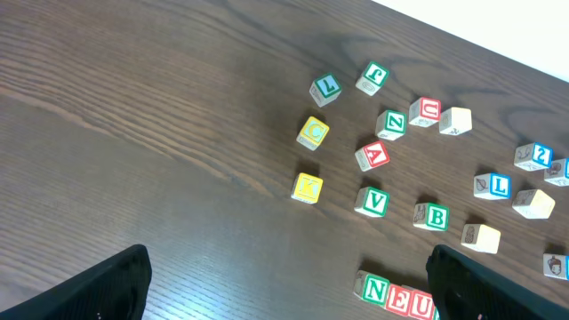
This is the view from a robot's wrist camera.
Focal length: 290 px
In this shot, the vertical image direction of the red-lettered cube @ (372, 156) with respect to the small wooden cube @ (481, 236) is up.
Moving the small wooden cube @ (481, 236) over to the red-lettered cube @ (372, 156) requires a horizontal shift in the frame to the left.
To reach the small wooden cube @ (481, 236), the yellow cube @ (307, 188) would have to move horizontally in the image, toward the right.
